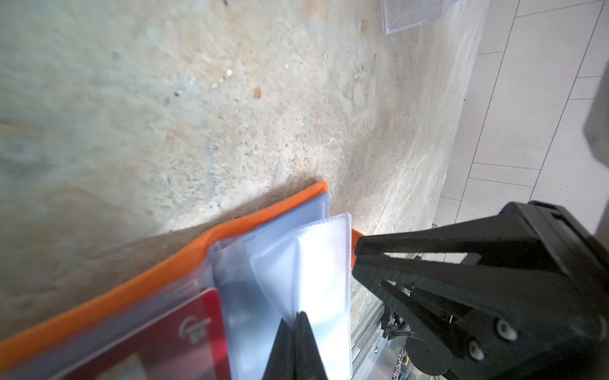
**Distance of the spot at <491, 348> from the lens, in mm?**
94 millimetres.

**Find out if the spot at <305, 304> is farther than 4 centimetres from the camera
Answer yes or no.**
Yes.

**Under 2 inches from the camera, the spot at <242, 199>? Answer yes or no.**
No.

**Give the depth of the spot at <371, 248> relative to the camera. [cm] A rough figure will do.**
12 centimetres.

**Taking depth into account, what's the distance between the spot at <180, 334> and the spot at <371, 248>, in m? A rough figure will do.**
0.10 metres.

